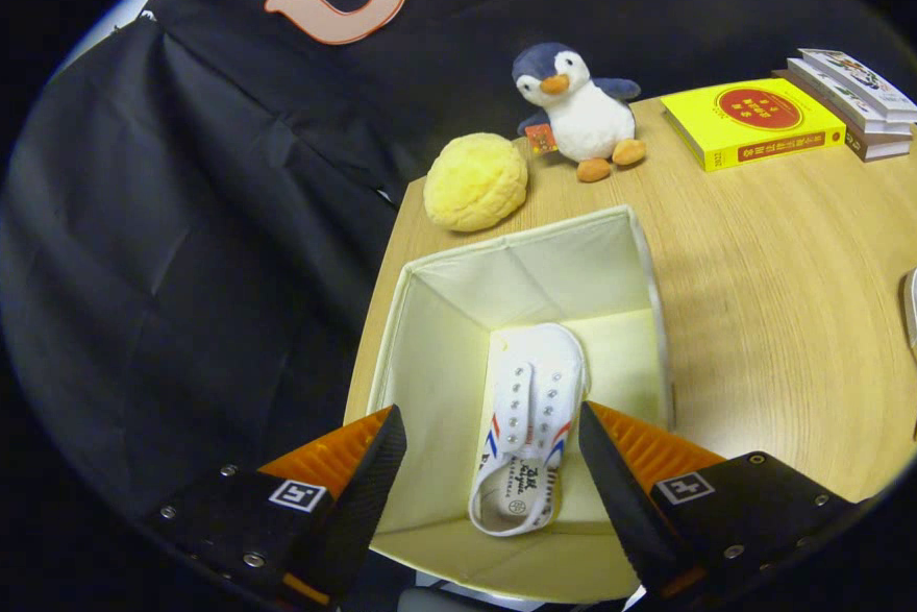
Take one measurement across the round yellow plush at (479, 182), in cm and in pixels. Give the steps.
True span ≈ 14.6 cm
Edges: (425, 182), (527, 182)
Span in the image = 527 - 425 = 102 px
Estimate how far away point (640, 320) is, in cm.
30.1
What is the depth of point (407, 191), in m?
0.75
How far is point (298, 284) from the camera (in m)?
0.85
